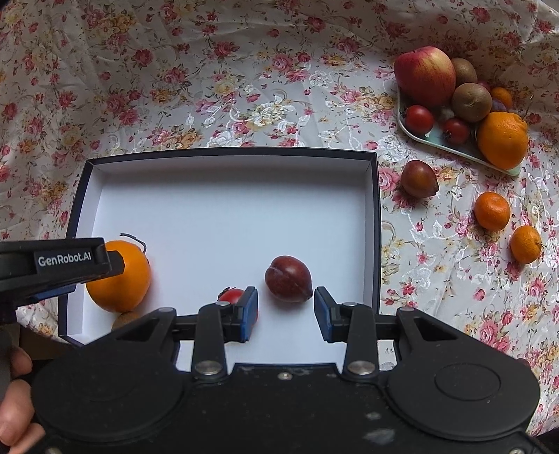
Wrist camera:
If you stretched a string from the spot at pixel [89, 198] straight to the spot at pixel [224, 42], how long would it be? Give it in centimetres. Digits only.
25.7

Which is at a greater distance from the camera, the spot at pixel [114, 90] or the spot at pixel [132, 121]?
spot at pixel [132, 121]

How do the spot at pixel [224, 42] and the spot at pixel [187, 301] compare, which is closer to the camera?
spot at pixel [187, 301]

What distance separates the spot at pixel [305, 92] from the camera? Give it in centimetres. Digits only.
28.2

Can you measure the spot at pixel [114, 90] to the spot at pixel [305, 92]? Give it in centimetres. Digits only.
25.4

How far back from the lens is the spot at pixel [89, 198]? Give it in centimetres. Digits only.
24.5

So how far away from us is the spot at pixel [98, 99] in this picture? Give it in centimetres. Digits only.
24.7

